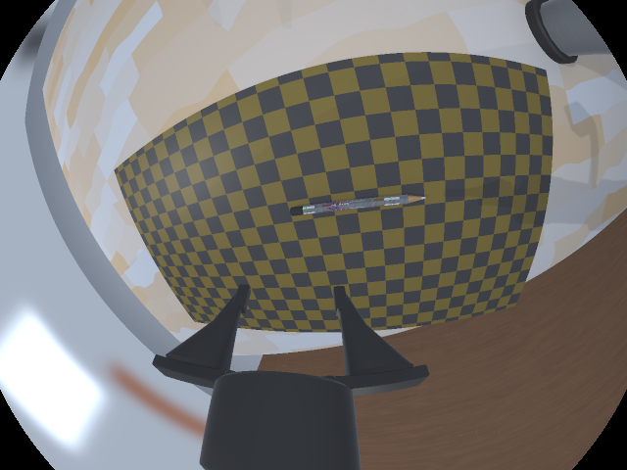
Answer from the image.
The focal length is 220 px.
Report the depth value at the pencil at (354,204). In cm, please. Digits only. 21.5
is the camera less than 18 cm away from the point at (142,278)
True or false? false
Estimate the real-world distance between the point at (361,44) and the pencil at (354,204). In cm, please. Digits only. 16.2
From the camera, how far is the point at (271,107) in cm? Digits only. 18.8
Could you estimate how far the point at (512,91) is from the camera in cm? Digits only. 12.3
